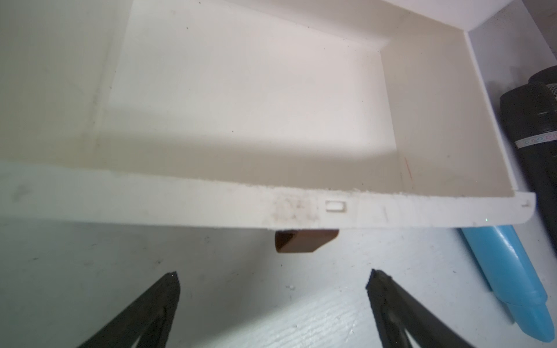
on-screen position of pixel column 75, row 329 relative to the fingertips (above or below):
below
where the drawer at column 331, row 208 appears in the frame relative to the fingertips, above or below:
above
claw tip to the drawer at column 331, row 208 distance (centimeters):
4.9
